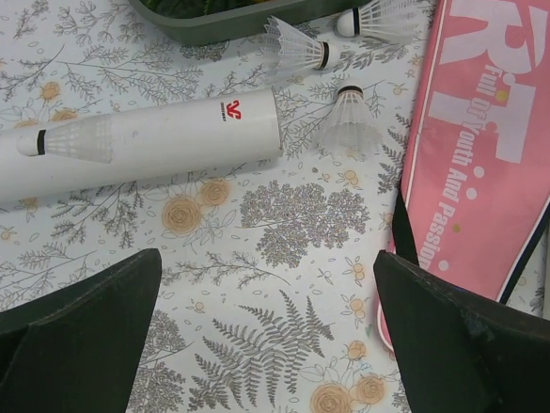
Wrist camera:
(1) what depth is the tray seen at (x=223, y=28) at
A rough figure will do.
Solution: approx. 367 millimeters
(2) Distance, the spot at (x=102, y=78) to the tray seen at (x=223, y=28)? A rough figure will do.
Solution: approx. 143 millimeters
(3) At what distance from the camera does the spot at (x=102, y=78) appear? A rough figure will do.
Solution: approx. 395 millimeters
(4) the tube seen at (x=165, y=135) vs the spot at (x=61, y=217), which is further away
Solution: the spot at (x=61, y=217)
(5) I want to know how far the tube seen at (x=165, y=135) is from the spot at (x=7, y=295). A rough figure will do.
Solution: approx. 231 millimeters
(6) what is distance of the spot at (x=7, y=295) to the camera
A rough figure will do.
Solution: approx. 359 millimeters
(7) How far is the spot at (x=416, y=137) away from the spot at (x=187, y=105)? A rough figure will do.
Solution: approx. 230 millimeters
